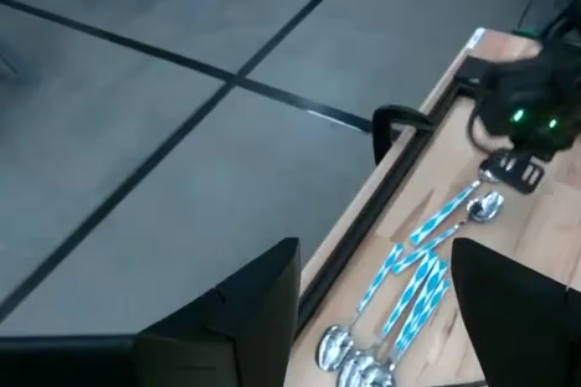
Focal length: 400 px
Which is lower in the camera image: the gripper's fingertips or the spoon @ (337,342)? The spoon @ (337,342)
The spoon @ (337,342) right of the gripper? No
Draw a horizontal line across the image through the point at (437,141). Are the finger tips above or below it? Below
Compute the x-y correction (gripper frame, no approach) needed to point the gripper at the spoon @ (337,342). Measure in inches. Left 0.5 in; down 10.7 in
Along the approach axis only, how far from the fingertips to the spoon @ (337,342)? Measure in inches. ~10.8 in
